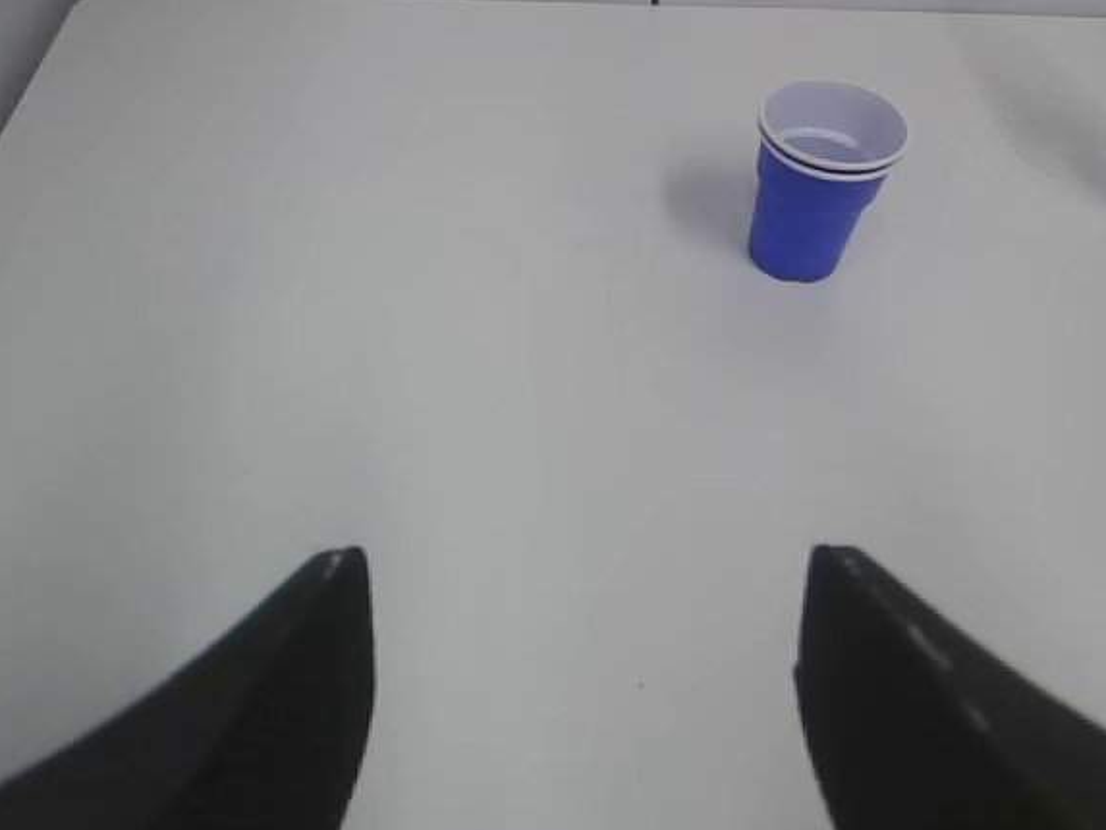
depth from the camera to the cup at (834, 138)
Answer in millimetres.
Roughly 507 millimetres.
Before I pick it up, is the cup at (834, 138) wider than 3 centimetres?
yes
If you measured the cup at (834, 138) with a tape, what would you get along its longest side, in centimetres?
Approximately 10.3 centimetres.
